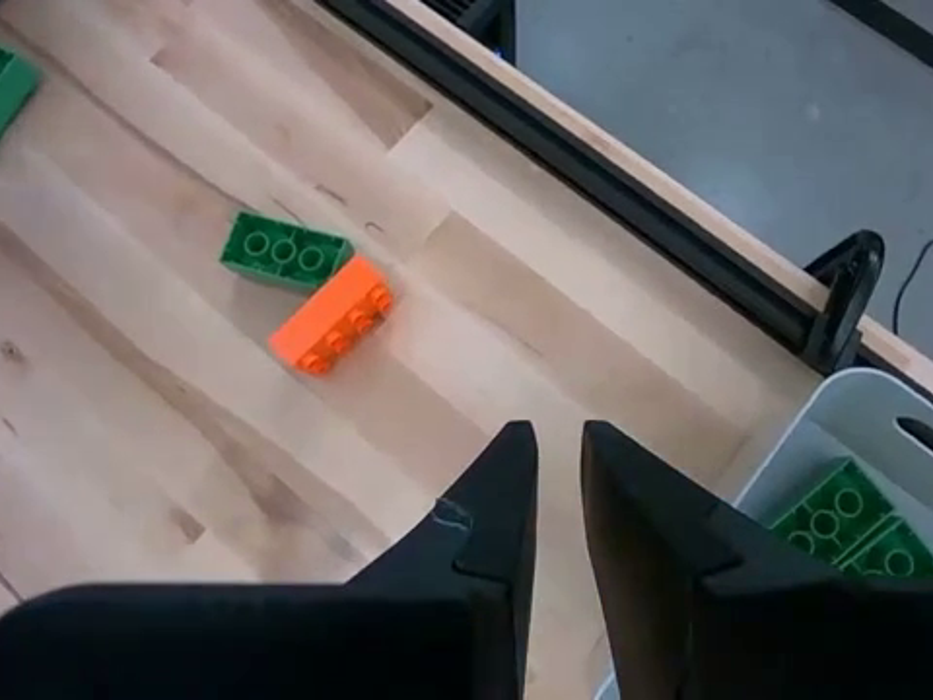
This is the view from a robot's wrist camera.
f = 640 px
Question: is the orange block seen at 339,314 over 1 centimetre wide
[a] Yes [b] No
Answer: a

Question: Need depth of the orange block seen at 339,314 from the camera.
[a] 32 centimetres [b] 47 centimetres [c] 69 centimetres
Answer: a

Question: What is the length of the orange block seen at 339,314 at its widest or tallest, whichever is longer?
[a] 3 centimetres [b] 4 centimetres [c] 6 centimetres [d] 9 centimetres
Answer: c

